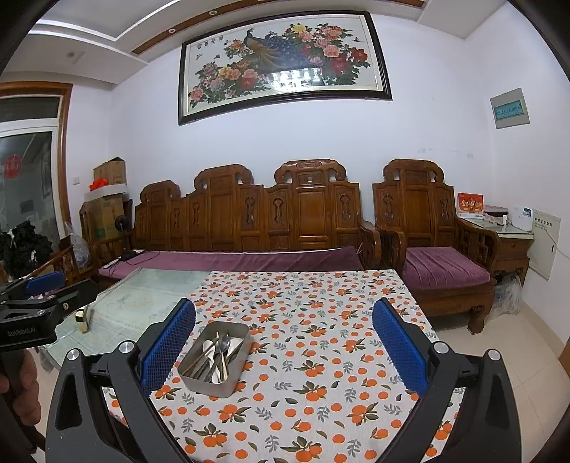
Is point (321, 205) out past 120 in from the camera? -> no
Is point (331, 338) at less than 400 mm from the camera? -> no
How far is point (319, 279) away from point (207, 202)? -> approximately 123.3 cm
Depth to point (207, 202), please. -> approximately 171.7 cm
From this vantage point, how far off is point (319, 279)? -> approximately 87.1 cm
